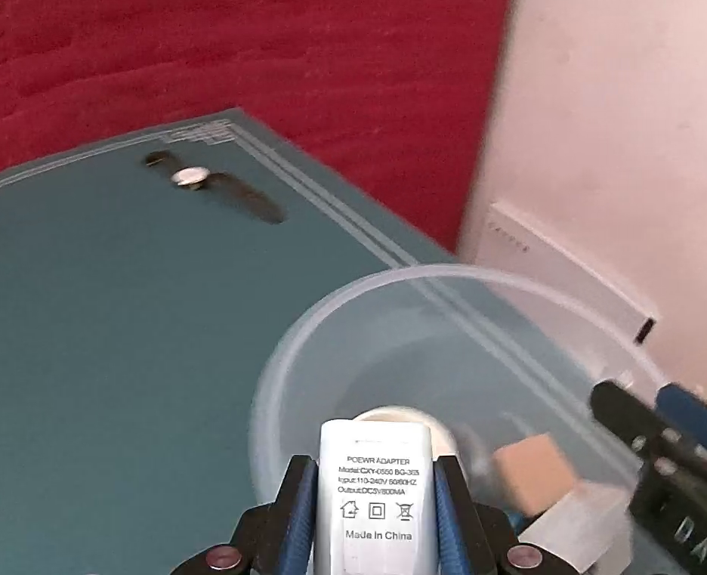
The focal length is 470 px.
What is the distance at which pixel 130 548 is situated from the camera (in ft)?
0.491

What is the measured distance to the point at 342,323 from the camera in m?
0.225

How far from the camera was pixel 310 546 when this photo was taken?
9.2 centimetres

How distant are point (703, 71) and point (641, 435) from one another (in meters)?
0.652

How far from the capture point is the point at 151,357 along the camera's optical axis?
0.760ft

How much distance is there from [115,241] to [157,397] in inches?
6.08

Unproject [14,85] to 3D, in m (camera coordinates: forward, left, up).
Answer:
(0.374, 0.367, 0.232)

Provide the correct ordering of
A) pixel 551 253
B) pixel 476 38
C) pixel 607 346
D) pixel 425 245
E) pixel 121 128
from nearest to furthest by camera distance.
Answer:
1. pixel 607 346
2. pixel 425 245
3. pixel 121 128
4. pixel 476 38
5. pixel 551 253

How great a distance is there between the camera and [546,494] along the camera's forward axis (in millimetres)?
164

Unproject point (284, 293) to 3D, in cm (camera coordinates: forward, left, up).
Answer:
(28.2, 4.2, -0.3)

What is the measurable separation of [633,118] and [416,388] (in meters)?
0.646

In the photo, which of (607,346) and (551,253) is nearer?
(607,346)

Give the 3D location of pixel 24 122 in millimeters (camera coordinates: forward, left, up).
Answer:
(402, 365, 195)

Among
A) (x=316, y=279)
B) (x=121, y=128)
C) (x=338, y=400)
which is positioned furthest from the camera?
(x=121, y=128)

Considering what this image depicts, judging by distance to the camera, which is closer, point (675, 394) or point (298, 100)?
point (675, 394)

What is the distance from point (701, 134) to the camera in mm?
519

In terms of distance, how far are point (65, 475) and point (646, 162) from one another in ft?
2.598

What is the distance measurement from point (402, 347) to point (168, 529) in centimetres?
15.0

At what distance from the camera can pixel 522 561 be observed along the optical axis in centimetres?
6.8

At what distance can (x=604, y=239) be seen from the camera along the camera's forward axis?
72.2 centimetres

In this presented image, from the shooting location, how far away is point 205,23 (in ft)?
1.530

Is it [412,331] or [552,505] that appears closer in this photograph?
[552,505]

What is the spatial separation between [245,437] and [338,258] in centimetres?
15.1
